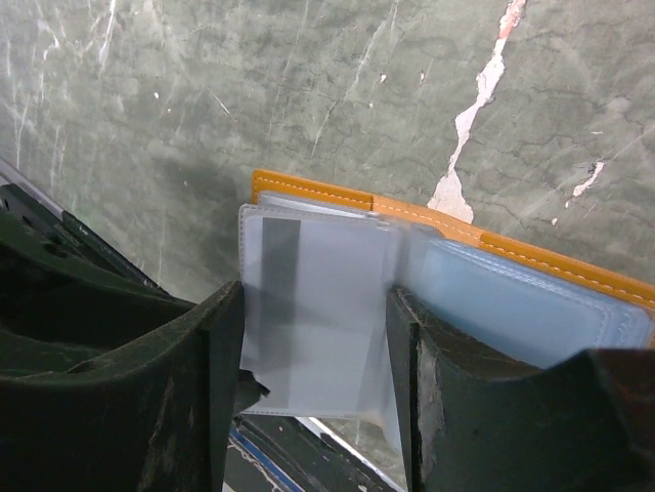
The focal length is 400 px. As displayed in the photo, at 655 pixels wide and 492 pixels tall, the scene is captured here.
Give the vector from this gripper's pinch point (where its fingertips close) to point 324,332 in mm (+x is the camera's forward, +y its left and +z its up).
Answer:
(6, 1, -18)

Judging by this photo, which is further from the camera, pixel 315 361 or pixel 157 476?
pixel 315 361

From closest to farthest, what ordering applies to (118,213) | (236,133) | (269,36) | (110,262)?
1. (269,36)
2. (236,133)
3. (118,213)
4. (110,262)

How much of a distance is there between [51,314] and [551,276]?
153 millimetres

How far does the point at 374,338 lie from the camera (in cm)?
15.2

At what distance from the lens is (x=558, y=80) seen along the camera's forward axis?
0.104 meters

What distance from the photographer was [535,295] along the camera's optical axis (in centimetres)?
11.2

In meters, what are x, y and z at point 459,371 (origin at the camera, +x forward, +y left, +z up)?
(0.068, -0.021, -0.022)

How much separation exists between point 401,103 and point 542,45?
4.2 centimetres

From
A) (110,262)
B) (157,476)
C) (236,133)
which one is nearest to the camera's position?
(157,476)

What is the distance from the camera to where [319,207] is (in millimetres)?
153

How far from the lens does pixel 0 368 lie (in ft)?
0.331

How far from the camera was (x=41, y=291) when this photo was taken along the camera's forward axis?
13.0cm

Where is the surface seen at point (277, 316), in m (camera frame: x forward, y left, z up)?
(0.154, 0.022, -0.028)

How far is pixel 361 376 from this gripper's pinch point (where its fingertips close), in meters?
0.040

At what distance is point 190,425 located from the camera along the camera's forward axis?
0.293 feet

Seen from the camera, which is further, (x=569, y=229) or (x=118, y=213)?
(x=118, y=213)

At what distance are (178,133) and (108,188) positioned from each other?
0.289 feet

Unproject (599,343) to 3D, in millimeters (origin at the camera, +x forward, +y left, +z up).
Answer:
(108, -72, -27)

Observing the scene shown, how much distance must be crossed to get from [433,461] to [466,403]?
1.28 inches

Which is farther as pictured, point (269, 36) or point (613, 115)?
point (269, 36)

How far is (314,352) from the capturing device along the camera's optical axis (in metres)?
0.159

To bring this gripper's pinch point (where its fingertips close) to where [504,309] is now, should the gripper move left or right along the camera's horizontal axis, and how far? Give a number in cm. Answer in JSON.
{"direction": "right", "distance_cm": 5.3}

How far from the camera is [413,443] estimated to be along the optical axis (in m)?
0.112

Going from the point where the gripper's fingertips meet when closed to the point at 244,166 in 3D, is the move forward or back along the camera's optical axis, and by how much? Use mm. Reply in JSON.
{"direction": "forward", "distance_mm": 29}

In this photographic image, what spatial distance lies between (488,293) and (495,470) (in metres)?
0.066

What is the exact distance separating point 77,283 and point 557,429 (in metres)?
0.147
